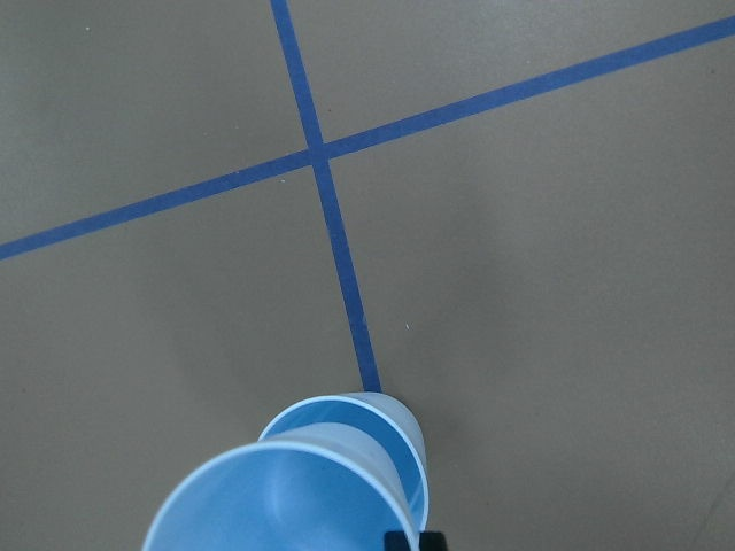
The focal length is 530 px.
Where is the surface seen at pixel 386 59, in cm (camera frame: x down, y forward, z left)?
(-12.6, 31.2, -1.1)

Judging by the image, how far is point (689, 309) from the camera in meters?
0.272

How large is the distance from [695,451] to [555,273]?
112 mm

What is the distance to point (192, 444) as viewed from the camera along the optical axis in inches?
12.55

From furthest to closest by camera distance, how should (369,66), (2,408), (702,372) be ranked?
1. (2,408)
2. (369,66)
3. (702,372)

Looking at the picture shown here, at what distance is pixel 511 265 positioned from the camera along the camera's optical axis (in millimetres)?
290

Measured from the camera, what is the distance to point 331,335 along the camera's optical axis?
0.307m

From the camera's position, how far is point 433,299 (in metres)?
0.297

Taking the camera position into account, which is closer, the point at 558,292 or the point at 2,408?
the point at 558,292

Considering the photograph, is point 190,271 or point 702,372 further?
point 190,271

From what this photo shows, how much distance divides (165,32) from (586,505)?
374 millimetres

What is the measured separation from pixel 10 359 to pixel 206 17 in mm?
257

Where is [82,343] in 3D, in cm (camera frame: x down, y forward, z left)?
(4.5, 33.8, 18.2)

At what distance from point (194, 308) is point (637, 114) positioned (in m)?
0.275

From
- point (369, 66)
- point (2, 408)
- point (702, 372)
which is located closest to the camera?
point (702, 372)

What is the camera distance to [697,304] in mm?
271

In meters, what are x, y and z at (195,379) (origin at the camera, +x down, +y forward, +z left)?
(0.064, 0.321, 0.104)

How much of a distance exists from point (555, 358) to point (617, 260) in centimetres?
6.2

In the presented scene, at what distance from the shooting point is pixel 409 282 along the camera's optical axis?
0.300m

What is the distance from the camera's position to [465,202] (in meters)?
0.297

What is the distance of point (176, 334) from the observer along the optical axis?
1.068ft

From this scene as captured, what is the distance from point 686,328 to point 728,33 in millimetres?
157

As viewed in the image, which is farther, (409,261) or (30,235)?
(30,235)
